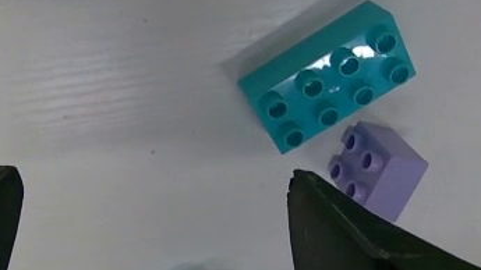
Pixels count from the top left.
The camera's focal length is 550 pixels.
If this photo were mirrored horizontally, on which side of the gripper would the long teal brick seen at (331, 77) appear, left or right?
left

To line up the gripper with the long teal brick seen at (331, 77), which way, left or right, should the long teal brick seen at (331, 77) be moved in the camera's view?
left

